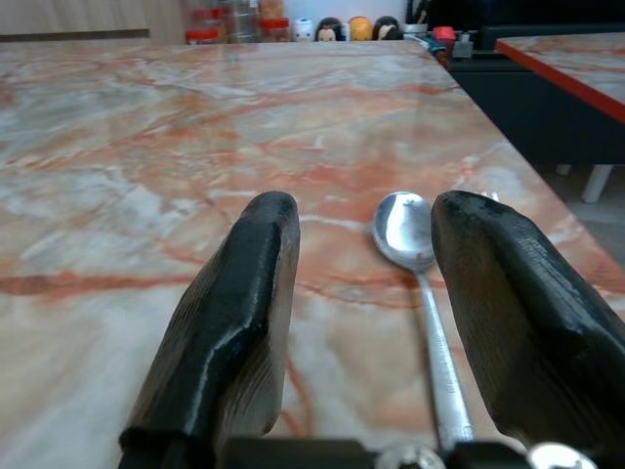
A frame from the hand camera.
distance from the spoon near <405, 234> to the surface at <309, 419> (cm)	11.1
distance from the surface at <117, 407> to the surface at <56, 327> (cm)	6.1
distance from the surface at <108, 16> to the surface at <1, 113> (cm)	68.9
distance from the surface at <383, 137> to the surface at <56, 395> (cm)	31.0
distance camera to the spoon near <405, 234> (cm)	21.6
